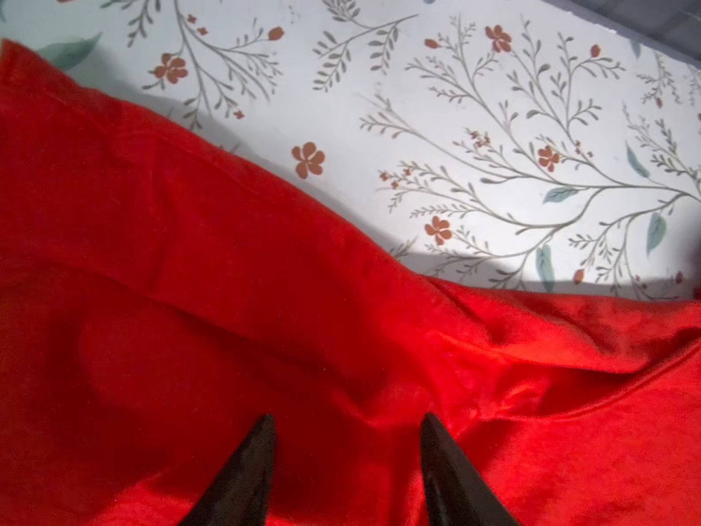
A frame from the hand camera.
excess range of the point at (x=533, y=458) relative to the point at (x=60, y=212): 5.0cm
excess range of the point at (x=504, y=108) relative to the point at (x=230, y=244): 6.6cm
excess range of the point at (x=691, y=62) relative to the point at (x=135, y=371): 13.5cm
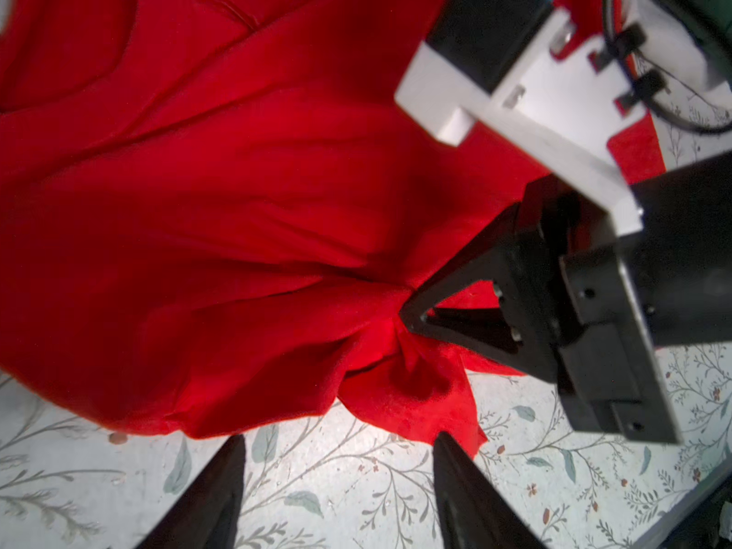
excess range of the point at (x=536, y=440) relative to the point at (x=365, y=365): 9.0cm
